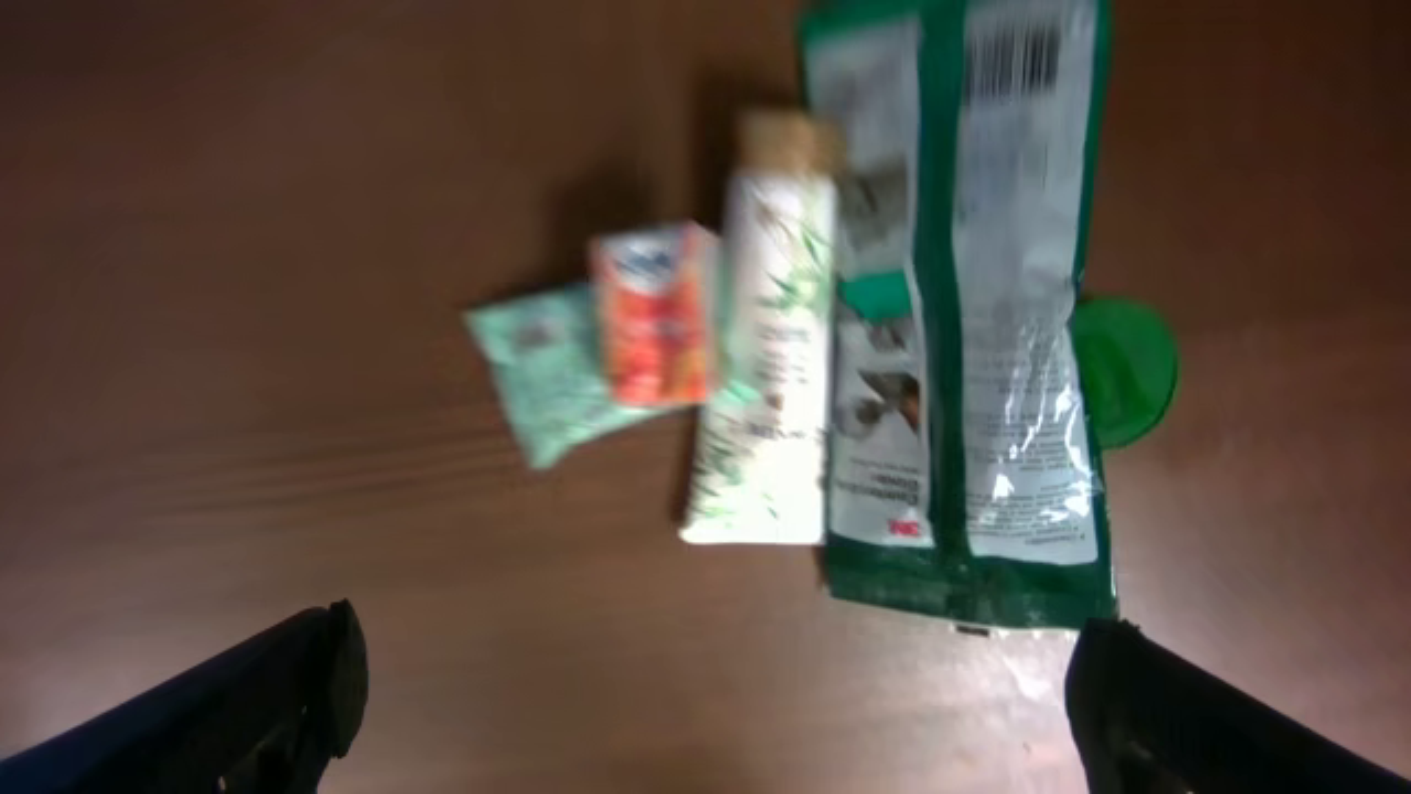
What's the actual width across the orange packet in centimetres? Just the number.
5.0

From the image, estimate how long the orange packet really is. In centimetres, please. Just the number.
7.4

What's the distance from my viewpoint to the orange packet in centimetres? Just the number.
30.2

